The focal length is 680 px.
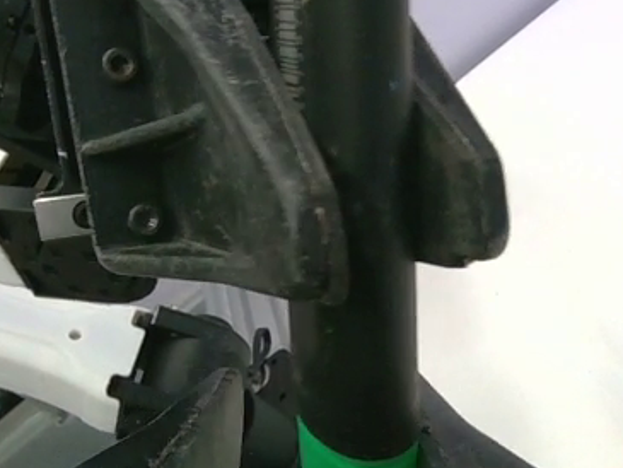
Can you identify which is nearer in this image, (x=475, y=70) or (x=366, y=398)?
(x=366, y=398)

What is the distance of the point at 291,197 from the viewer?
0.232ft

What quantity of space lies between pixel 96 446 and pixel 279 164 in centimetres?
63.8

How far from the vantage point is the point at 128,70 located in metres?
0.127

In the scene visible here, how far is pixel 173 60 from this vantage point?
0.392 feet

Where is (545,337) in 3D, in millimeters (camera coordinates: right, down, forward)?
(142, 63, 401)

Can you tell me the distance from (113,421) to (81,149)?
0.275 m

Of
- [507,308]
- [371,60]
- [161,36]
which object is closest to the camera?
[371,60]

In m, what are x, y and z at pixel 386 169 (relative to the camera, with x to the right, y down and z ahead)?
(0.009, -0.007, 0.077)

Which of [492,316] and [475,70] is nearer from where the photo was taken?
[492,316]

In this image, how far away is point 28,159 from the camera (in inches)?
9.70

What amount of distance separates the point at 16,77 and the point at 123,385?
0.196 metres

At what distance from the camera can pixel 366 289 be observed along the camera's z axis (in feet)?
0.261

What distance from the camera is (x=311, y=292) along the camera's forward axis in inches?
2.92

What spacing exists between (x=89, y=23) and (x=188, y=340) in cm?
27.7

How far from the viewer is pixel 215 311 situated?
0.649 meters

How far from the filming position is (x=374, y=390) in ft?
0.275

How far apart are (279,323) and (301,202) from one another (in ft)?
1.677

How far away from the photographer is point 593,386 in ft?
1.182

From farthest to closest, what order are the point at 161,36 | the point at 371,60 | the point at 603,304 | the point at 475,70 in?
the point at 475,70 > the point at 603,304 > the point at 161,36 > the point at 371,60

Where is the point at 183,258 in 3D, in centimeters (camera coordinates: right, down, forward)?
(-2.0, 0.4, 10.5)

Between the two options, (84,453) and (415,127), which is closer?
(415,127)

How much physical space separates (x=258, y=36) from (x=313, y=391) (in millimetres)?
45
